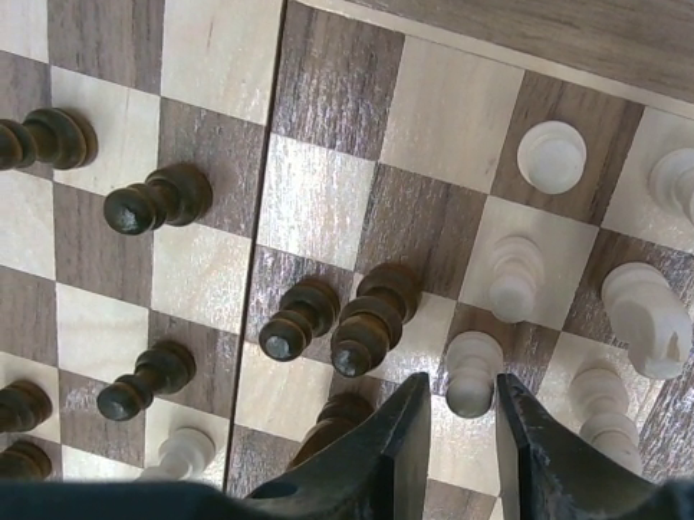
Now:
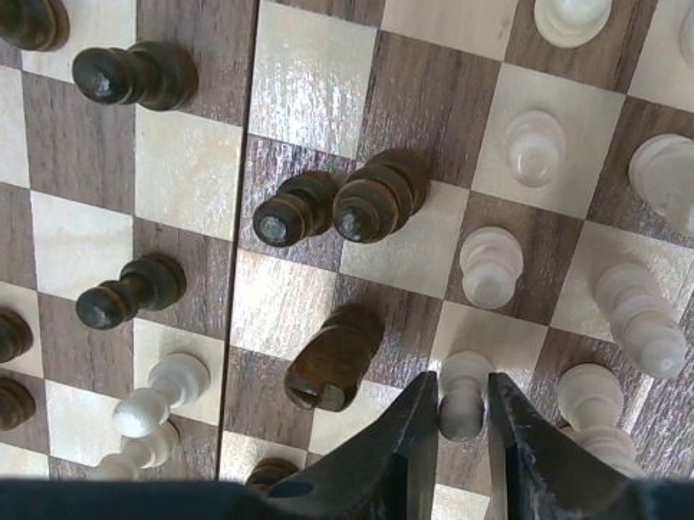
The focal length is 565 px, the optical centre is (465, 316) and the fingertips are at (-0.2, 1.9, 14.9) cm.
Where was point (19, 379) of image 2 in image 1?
[38, 443]
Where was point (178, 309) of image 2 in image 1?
[188, 390]
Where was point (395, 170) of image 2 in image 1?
[388, 293]
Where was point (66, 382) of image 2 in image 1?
[81, 448]
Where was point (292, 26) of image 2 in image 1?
[298, 156]
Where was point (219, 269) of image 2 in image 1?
[226, 358]
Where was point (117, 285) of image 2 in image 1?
[133, 378]
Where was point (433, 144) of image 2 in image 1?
[424, 261]
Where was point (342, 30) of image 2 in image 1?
[344, 162]
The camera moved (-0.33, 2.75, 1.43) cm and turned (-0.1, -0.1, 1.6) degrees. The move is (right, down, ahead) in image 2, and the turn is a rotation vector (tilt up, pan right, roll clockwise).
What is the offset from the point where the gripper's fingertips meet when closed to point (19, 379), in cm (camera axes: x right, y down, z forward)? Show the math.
Same point in image 1: (38, 443)
Lens distortion: small
With the camera's turn undone = (38, 443) rotated by (0.1, 0.1, -1.6) degrees = (43, 454)
Disparity in y = 454 - 379 = 75 px
Pixels from centre = 454 - 316 = 138 px
Depth = (focal length * move down - pixels from centre * move ahead) / disparity = (565 * 2.75 - 138 * 1.43) / 75 = (1553.75 - 197.34) / 75 = 1356.41 / 75 = 18.1 cm
Right of the camera: about -14.5 cm
Down from the camera: about 2.1 cm
Offset = (right, down, depth) - fingertips = (-14.5, 2.1, 18.1) - (-0.2, 1.9, 14.9) = (-14.3, 0.2, 3.2) cm
Is that point where the fingertips would close? no
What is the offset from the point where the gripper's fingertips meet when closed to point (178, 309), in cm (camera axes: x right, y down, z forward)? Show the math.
Same point in image 1: (188, 390)
Lens distortion: small
With the camera's turn undone = (188, 390) rotated by (0.1, 0.1, -1.6) degrees = (191, 397)
Disparity in y = 397 - 309 = 88 px
Pixels from centre = 397 - 316 = 81 px
Depth = (focal length * move down - pixels from centre * move ahead) / disparity = (565 * 2.75 - 81 * 1.43) / 88 = (1553.75 - 115.83) / 88 = 1437.92 / 88 = 16.3 cm
Right of the camera = (x - centre x) * depth / focal length = (178 - 465) * 16.3 / 565 = -8.3 cm
Down from the camera = (y - centre y) * depth / focal length = (309 - 316) * 16.3 / 565 = -0.2 cm
Offset = (right, down, depth) - fingertips = (-8.3, -0.2, 16.3) - (-0.2, 1.9, 14.9) = (-8.1, -2.1, 1.4) cm
Is that point where the fingertips would close? no
